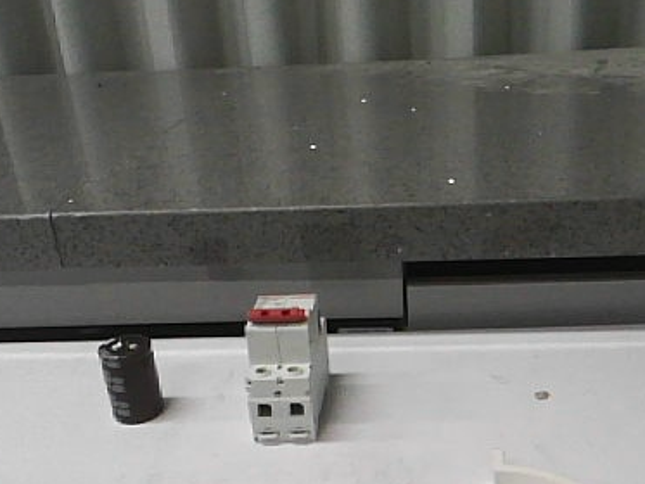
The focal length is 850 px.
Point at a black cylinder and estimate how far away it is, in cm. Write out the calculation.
Pixel: (125, 355)
Edges: (121, 335), (141, 423)
Span in pixels = √((141 − 121)² + (423 − 335)²) = 90 px
Physical span ≈ 5.3 cm
Distance from the camera = focal length × physical span / span in pixels = 850 × 5.3 / 90 = 50.1 cm
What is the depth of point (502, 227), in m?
0.54
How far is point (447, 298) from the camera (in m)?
0.59
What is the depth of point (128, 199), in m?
0.58
